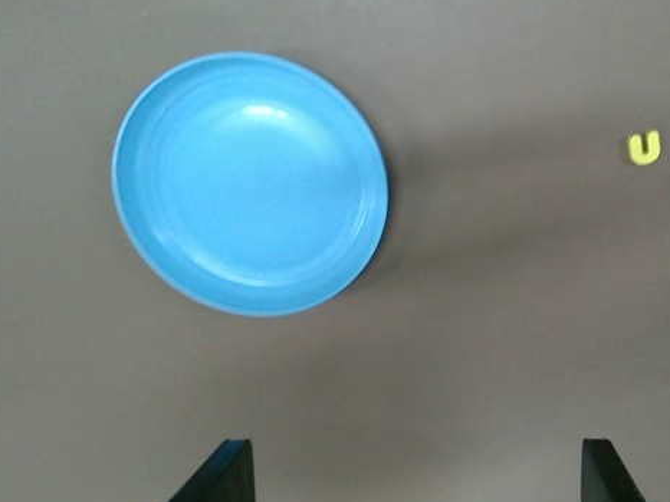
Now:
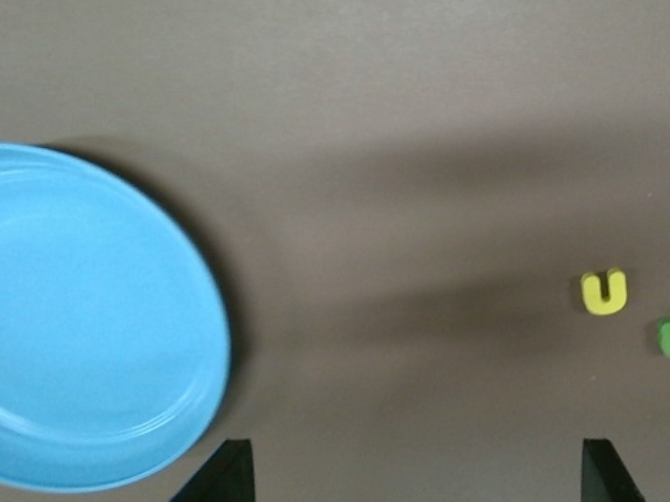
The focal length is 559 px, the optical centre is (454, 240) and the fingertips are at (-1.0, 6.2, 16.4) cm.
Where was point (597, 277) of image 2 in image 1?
[639, 136]
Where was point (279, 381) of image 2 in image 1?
[412, 234]
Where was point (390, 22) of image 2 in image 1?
out of view
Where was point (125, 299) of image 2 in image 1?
[309, 168]
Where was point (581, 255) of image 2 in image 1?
[628, 121]
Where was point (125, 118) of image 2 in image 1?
[310, 34]
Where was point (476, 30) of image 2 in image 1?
out of view
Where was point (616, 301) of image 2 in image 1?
[652, 153]
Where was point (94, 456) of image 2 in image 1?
[279, 293]
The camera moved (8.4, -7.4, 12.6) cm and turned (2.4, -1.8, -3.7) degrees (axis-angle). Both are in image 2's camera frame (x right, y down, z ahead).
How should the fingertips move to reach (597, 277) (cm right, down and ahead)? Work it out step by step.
Match in image 1: (639, 136)
Lens distortion: small
With the camera's turn undone = (639, 136) rotated by (-2.4, 1.8, 3.7) degrees = (663, 172)
Parallax in y = 172 - 277 = -105 px
Pixels from centre = 172 - 240 = -68 px
Depth = (focal length · move down - pixels from centre · move ahead) / parallax = (559 · (-7.4) - (-68) · 12.6) / (-105) = (-4136.6 - (-856.8)) / (-105) = -3279.8 / (-105) = 31.2 cm
Right of the camera = (x - centre x) · depth / focal length = (597 - 454) · 31.2 / 559 = 8.0 cm
Down from the camera = (y - centre y) · depth / focal length = (277 - 240) · 31.2 / 559 = 2.1 cm
Offset = (right, down, depth) - fingertips = (8.0, 2.1, 31.2) - (-1.0, 6.2, 16.4) = (9.0, -4.1, 14.8) cm
Between the fingers? no
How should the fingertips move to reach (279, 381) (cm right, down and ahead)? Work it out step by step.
Match in image 1: (412, 234)
Lens distortion: small
With the camera's turn undone = (412, 234) rotated by (-2.4, 1.8, 3.7) degrees = (429, 255)
Parallax in x = 429 - 279 = 150 px
Pixels from centre = 429 - 454 = -25 px
Depth = (focal length · move right - pixels from centre · move ahead) / parallax = (559 · 8.4 - (-25) · 12.6) / 150 = (4695.6 - (-315)) / 150 = 5010.6 / 150 = 33.4 cm
Right of the camera = (x - centre x) · depth / focal length = (279 - 454) · 33.4 / 559 = -10.5 cm
Down from the camera = (y - centre y) · depth / focal length = (381 - 240) · 33.4 / 559 = 8.4 cm
Offset = (right, down, depth) - fingertips = (-10.5, 8.4, 33.4) - (-1.0, 6.2, 16.4) = (-9.5, 2.2, 17.0) cm
Between the fingers? no
